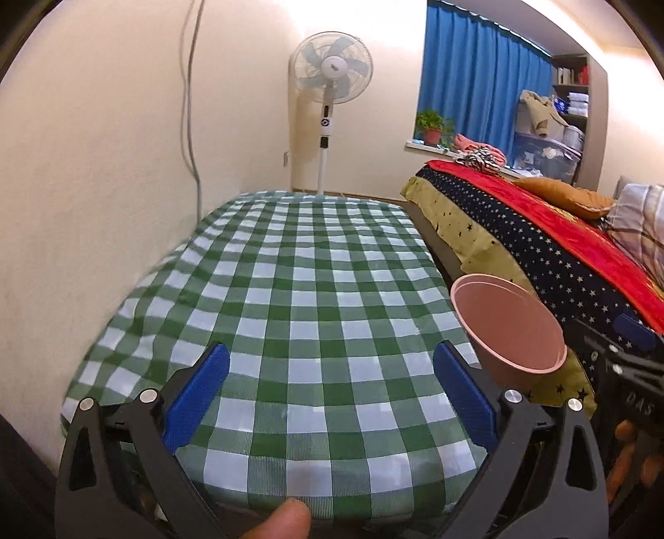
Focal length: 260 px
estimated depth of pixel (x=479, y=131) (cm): 190.2
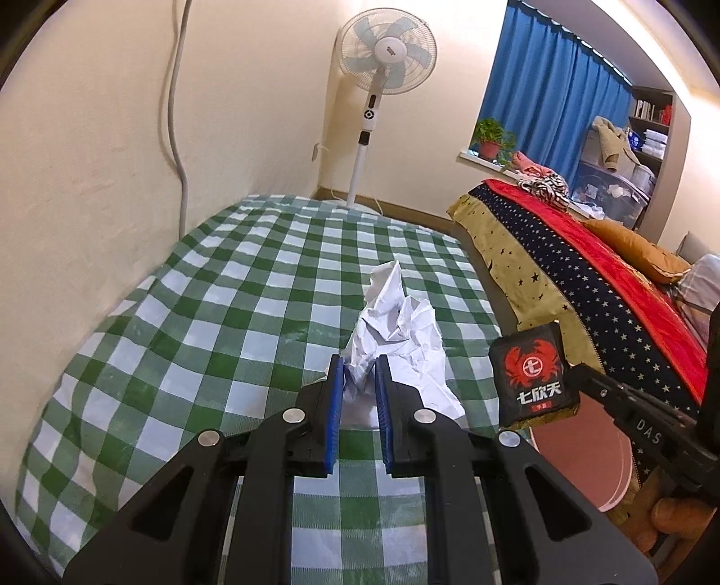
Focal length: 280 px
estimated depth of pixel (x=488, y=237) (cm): 86.4
